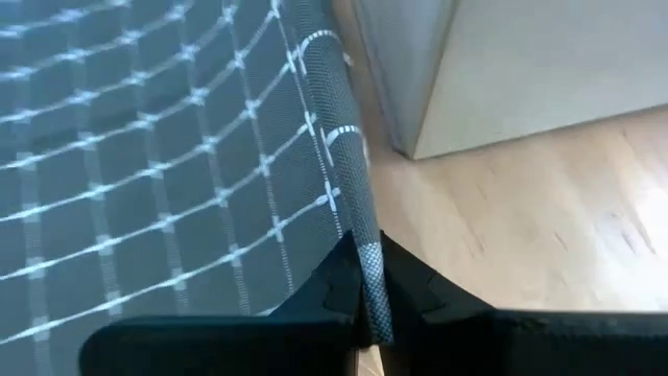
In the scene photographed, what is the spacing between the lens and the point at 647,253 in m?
0.163

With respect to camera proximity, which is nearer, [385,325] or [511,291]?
[385,325]

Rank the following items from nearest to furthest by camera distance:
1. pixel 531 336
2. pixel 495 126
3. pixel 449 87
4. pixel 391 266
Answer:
pixel 531 336 < pixel 391 266 < pixel 449 87 < pixel 495 126

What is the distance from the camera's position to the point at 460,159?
17.7 centimetres

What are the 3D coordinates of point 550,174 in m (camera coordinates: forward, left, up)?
(0.173, -0.112, 0.007)

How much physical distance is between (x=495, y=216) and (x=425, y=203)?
35 mm

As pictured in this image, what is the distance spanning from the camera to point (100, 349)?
1.30 inches

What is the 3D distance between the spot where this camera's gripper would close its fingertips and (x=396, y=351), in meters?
0.040

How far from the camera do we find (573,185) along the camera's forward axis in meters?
0.172

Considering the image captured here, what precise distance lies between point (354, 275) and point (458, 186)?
4.70 inches

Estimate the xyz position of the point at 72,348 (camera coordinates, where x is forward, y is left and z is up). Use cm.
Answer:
(15.7, 12.3, -7.5)

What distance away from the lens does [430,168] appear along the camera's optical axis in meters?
0.176

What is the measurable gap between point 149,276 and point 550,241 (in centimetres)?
19.9

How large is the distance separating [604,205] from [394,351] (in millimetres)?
158

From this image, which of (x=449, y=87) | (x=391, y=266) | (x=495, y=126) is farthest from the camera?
(x=495, y=126)

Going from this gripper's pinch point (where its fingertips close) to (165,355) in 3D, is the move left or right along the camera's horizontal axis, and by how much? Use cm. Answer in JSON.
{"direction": "left", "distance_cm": 2.7}

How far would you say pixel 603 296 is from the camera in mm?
159

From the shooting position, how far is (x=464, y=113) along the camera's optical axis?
142 millimetres

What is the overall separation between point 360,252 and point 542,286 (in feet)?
0.408

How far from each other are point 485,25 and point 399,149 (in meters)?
0.085

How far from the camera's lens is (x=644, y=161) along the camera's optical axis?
0.569 ft

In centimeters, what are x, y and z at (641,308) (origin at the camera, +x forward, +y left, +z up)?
(15.7, -14.4, -5.6)

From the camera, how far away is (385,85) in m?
0.178

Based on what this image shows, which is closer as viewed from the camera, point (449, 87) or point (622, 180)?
point (449, 87)

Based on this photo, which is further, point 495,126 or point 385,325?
point 495,126

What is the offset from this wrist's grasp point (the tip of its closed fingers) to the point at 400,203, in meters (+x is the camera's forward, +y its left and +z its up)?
(0.063, -0.023, 0.012)

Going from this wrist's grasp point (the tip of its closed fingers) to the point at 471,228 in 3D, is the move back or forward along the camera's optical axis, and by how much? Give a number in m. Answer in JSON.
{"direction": "forward", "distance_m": 0.059}
